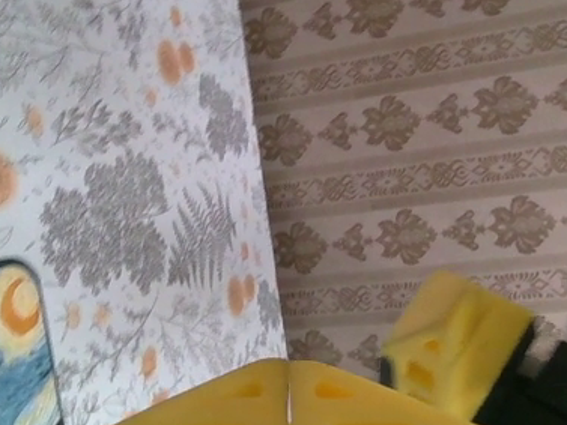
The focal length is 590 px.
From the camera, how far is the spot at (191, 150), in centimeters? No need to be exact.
about 54cm

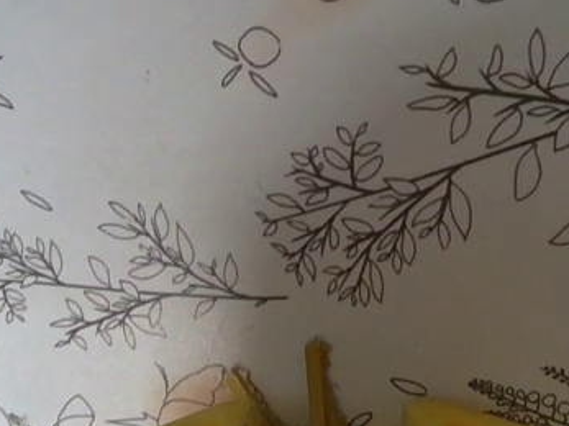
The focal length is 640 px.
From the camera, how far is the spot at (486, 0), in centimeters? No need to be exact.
about 8cm

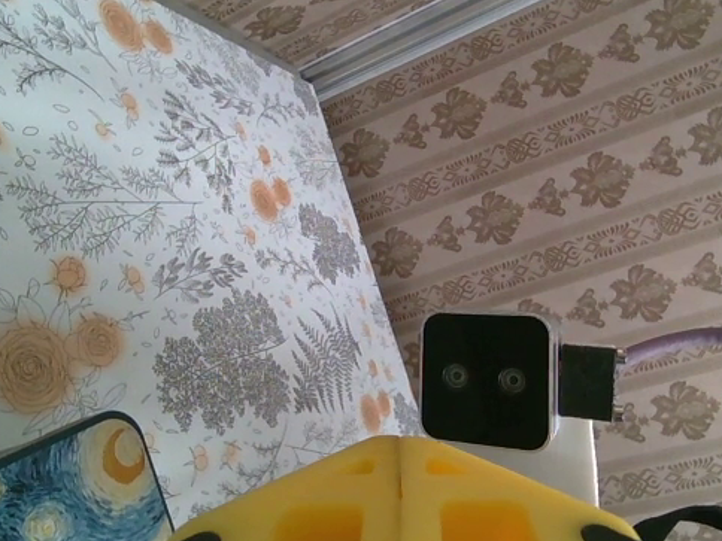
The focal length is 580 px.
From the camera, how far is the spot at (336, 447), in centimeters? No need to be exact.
about 51cm

